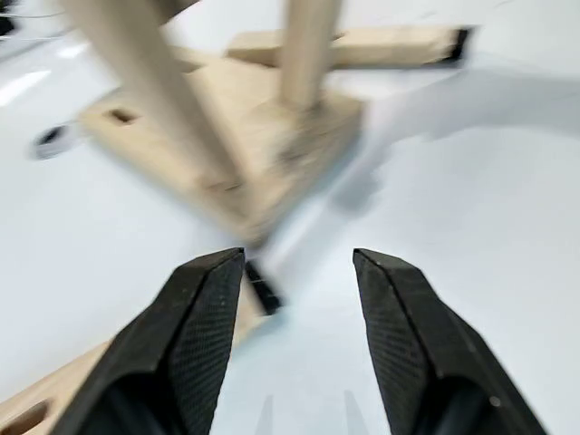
Seen from the camera, the surface at (305,375) lies at a depth of 14 centimetres.
By my estimate, the surface at (376,157) is 21 centimetres from the camera.
Comparing the surface at (249,282) and the surface at (300,405), the smaller distance from the camera belongs to the surface at (300,405).
From where the picture was taken, the surface at (15,162) is about 27 centimetres away.
